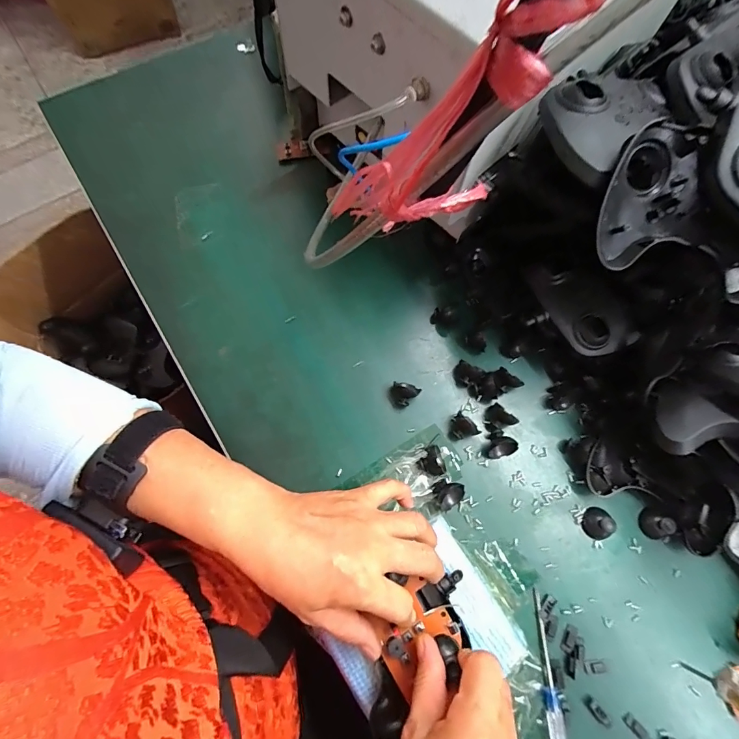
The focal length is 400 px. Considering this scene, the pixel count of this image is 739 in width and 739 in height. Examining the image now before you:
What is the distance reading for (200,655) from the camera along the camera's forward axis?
9.68 inches

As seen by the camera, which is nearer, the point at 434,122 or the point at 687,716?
the point at 434,122

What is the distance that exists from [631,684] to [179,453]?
391 mm

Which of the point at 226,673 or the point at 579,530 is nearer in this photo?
the point at 226,673

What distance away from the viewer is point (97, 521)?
257 mm

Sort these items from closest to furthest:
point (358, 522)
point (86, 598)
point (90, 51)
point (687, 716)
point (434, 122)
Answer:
point (434, 122) < point (86, 598) < point (358, 522) < point (687, 716) < point (90, 51)

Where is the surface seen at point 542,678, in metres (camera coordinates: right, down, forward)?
(0.137, 0.244, 0.312)

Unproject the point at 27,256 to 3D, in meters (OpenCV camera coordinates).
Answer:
(-0.579, -0.191, 0.669)

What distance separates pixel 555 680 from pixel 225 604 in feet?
0.890

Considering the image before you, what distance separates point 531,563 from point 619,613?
3.11 inches

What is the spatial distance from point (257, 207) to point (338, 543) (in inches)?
13.81

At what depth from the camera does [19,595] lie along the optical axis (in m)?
0.163

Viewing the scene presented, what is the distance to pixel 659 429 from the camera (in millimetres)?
304

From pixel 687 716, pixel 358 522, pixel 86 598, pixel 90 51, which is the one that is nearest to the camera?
pixel 86 598

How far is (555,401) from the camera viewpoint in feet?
1.242

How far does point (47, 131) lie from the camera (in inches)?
48.87

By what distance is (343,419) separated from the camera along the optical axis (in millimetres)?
371

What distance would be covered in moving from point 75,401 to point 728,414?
46.0cm

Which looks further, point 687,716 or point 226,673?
point 687,716

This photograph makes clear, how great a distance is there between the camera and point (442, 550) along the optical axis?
1.064 ft

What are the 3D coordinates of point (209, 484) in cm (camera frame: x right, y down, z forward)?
(-10.6, 7.6, 26.0)

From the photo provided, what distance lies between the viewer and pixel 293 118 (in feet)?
1.457

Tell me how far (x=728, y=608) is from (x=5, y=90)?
204.7 centimetres
